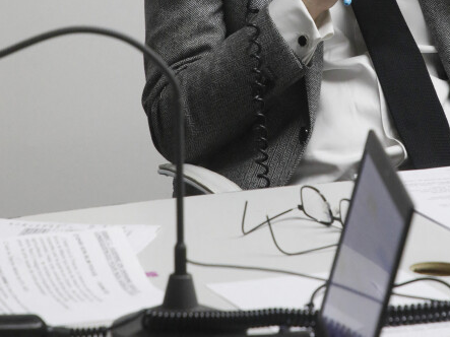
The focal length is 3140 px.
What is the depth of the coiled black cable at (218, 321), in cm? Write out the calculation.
Edge pixels: (143, 322), (315, 320)
Real span ≈ 14.9 cm
Apparent span = √((315 − 143)² + (322 − 320)²) = 172 px
Depth = focal length × real span ÷ apparent span = 3140 × 14.9 ÷ 172 = 272.0 cm
